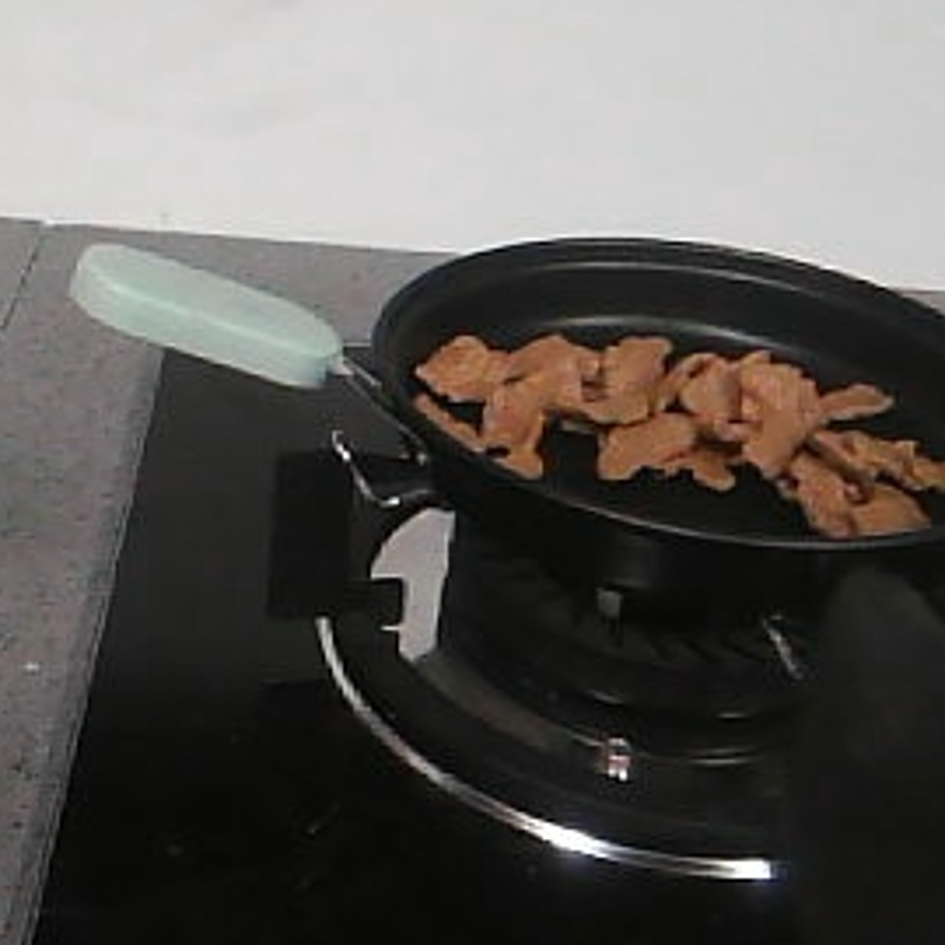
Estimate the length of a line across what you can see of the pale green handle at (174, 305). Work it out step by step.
Real size ~ 6.5 cm
Endpoints: (74, 272), (340, 360)
Size in pixels = sqrt((340 - 74)**2 + (360 - 272)**2) = 280 px
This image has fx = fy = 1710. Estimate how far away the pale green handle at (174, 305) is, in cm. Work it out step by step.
Distance = focal length * real size / size in pixels = 1710 * 6.5 / 280 = 39.7 cm
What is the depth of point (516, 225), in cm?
70.9
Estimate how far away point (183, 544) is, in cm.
50.5
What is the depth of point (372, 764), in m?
0.423
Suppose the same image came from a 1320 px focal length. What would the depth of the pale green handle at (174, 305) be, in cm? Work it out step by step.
Distance = focal length * real size / size in pixels = 1320 * 6.5 / 280 = 30.6 cm
